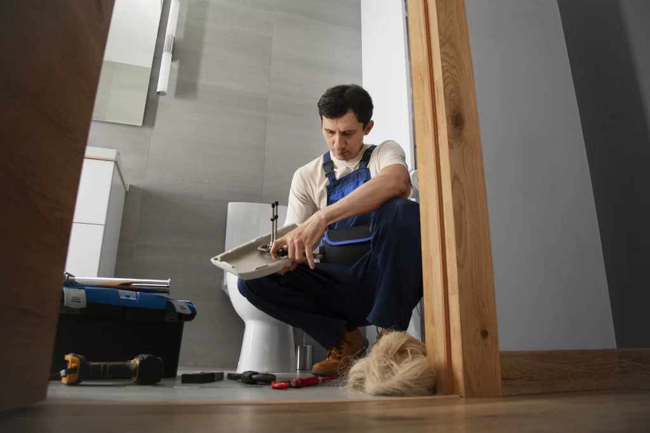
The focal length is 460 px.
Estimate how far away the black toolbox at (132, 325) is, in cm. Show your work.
Edge pixels: (60, 305), (195, 316)
True size across the line of sight ≈ 28.6 cm
Apparent size = √((195 − 60)² + (316 − 305)²) = 135 px
Depth = focal length × true size / apparent size = 460 × 28.6 / 135 = 97.5 cm
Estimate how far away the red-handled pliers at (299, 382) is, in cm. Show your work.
Edge pixels: (270, 386), (337, 377)
True size across the line of sight ≈ 12.4 cm
Apparent size = √((337 − 270)² + (386 − 377)²) = 68 px
Depth = focal length × true size / apparent size = 460 × 12.4 / 68 = 83.9 cm
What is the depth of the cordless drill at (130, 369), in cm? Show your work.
Edge pixels: (52, 375), (163, 375)
True size across the line of sight ≈ 18.4 cm
Apparent size = 163 − 52 = 111 px
Depth = focal length × true size / apparent size = 460 × 18.4 / 111 = 76.3 cm
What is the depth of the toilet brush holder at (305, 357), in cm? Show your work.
Edge pixels: (304, 344), (304, 370)
True size across the line of sight ≈ 10.2 cm
Apparent size = 370 − 344 = 26 px
Depth = focal length × true size / apparent size = 460 × 10.2 / 26 = 180.5 cm
